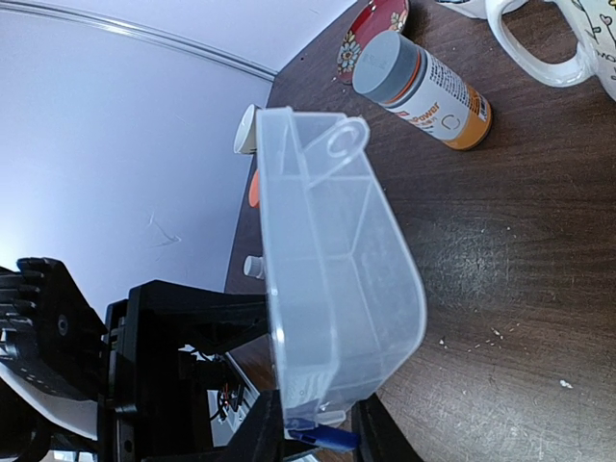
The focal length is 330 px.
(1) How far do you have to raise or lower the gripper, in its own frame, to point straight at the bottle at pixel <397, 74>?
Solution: up by 10.1cm
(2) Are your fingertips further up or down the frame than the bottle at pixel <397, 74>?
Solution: down
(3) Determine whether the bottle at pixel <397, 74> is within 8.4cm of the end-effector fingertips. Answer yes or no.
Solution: no
